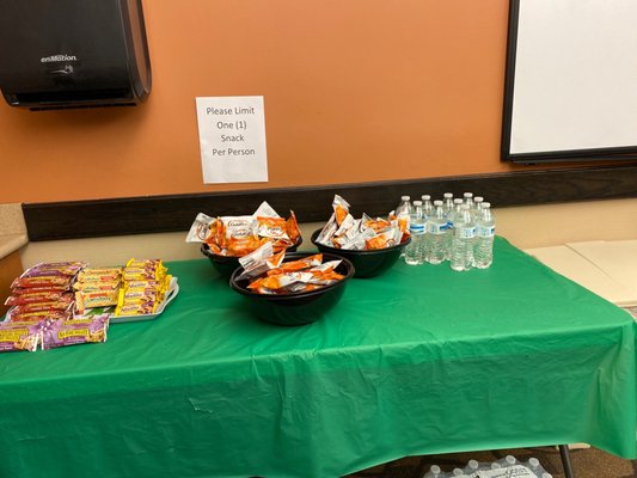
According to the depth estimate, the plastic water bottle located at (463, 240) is 1.76 m from the camera.
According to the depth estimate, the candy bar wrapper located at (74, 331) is 1.46 m from the camera.
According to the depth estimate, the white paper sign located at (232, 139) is 1.90 m from the camera.
